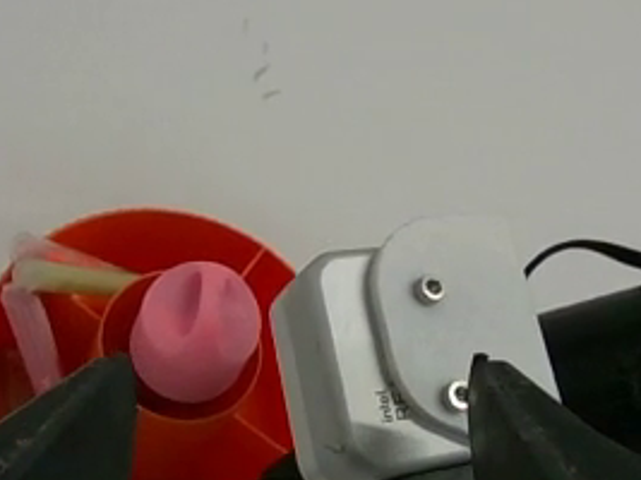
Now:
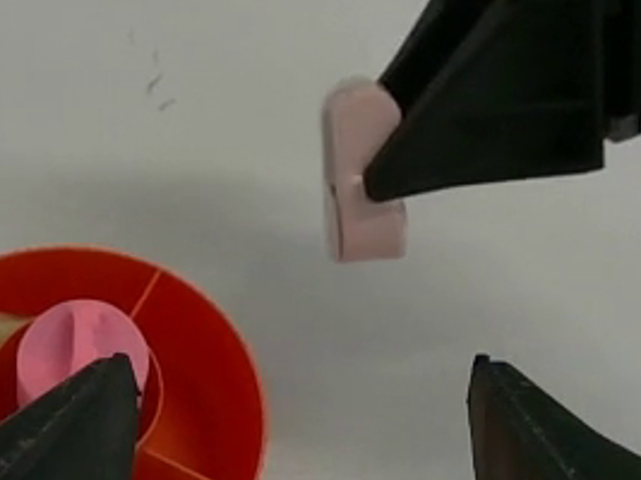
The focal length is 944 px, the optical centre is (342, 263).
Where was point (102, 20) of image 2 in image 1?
[220, 3]
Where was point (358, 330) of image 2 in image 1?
hidden
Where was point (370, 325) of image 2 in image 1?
hidden
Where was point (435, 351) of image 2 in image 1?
hidden
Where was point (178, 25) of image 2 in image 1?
[291, 19]
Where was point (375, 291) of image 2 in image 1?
hidden
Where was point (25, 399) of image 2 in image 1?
[147, 346]
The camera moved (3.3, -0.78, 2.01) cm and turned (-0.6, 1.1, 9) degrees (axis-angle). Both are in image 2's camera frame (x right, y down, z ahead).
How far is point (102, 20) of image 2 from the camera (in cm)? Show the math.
Match in image 1: (220, 3)
Lens distortion: small
With the camera's turn undone = (220, 3) rotated by (0.6, -1.1, -9) degrees = (161, 15)
Parallax in x = 161 − 102 = 59 px
Pixels from centre = 161 − 342 = -181 px
Depth = (focal length × move right − pixels from centre × move ahead) / parallax = (944 × 3.3 − (-181) × 2.01) / 59 = (3115.2 − (-363.81)) / 59 = 3479.01 / 59 = 59.0 cm
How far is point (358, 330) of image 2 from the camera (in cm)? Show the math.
Match in image 1: hidden, so can't triangulate
Depth by eye ≈ 51.0 cm
